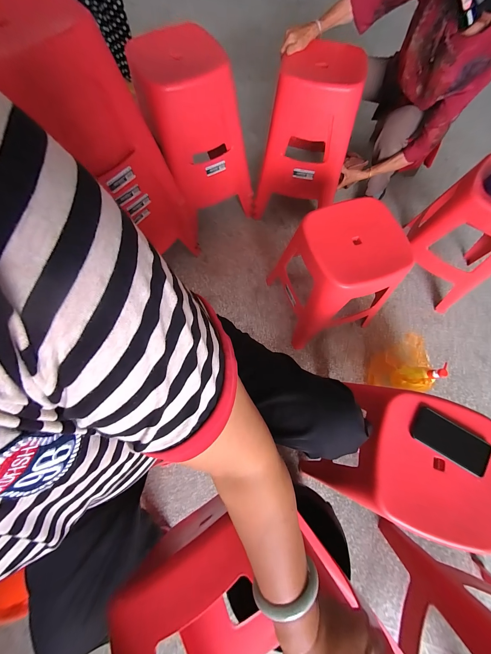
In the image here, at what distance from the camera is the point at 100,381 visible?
0.360 ft

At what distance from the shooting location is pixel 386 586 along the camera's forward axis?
861 millimetres

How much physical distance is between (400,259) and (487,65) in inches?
28.44

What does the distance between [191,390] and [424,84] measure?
1.30 meters

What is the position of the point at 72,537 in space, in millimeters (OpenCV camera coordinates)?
(-305, 371, 447)

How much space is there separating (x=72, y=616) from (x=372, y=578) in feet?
3.11

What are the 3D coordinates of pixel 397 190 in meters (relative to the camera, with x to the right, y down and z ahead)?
(0.889, -0.795, 1.378)

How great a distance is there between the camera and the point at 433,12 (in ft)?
2.30

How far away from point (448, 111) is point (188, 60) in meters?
0.89

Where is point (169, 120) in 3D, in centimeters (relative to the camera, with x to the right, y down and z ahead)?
(-24.1, -65.7, 77.3)

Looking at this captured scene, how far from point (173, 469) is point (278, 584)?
2.633 ft

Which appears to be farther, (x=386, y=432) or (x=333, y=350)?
(x=333, y=350)

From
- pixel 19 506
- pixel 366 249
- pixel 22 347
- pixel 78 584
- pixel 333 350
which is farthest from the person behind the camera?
pixel 333 350

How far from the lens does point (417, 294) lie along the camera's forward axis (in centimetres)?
114.1

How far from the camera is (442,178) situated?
1444mm

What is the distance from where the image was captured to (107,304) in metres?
0.10

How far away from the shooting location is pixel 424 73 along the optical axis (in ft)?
2.67

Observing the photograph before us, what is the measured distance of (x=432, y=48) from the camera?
758mm

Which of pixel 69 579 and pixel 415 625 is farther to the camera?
pixel 415 625

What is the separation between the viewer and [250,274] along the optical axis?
119.0 cm

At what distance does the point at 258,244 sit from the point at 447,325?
38.52 inches

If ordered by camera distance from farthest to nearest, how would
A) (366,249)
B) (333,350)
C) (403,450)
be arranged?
(333,350)
(366,249)
(403,450)

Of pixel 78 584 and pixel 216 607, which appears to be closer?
pixel 78 584
